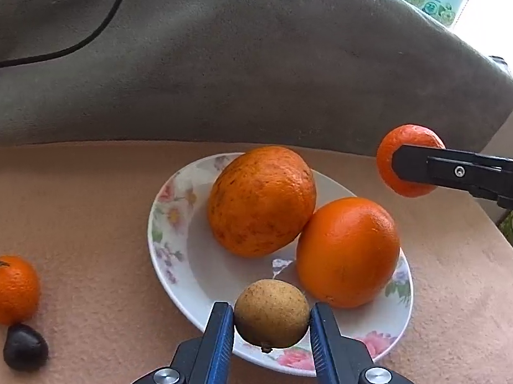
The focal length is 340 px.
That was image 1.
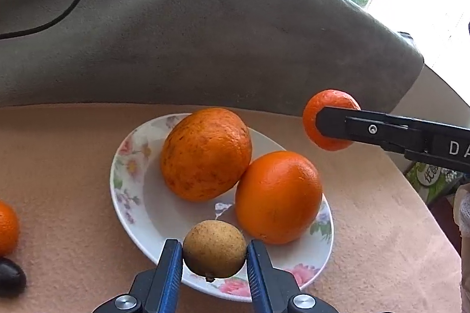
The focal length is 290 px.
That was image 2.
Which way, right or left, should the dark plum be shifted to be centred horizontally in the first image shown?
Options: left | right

right

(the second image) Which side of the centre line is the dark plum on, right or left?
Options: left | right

left

